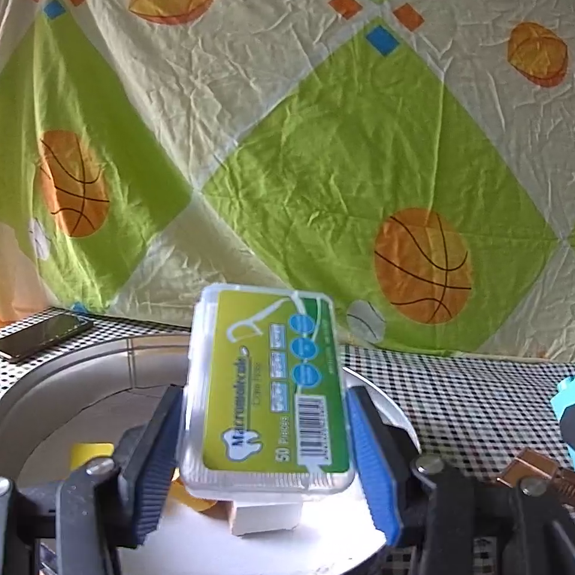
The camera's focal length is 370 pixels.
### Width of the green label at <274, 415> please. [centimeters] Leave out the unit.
4.2

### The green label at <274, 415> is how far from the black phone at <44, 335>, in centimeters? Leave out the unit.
43.9

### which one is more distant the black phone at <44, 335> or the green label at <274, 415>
black phone

